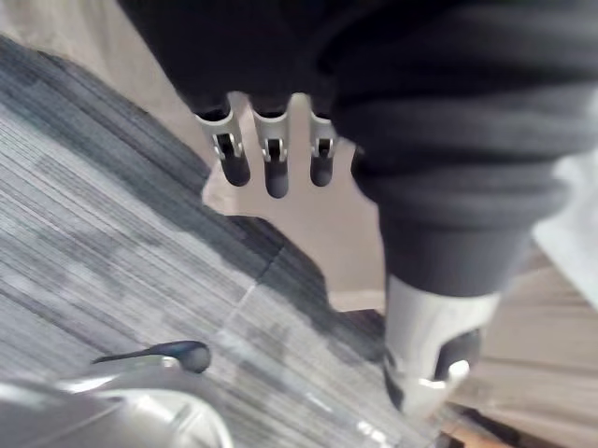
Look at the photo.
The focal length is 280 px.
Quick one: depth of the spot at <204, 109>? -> It's roughly 102 millimeters from the lens.
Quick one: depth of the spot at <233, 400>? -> It's roughly 571 millimeters from the lens.
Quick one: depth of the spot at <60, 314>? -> It's roughly 468 millimeters from the lens.
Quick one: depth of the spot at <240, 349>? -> It's roughly 590 millimeters from the lens.
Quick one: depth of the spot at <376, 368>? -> It's roughly 727 millimeters from the lens.
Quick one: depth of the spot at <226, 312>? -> It's roughly 585 millimeters from the lens.
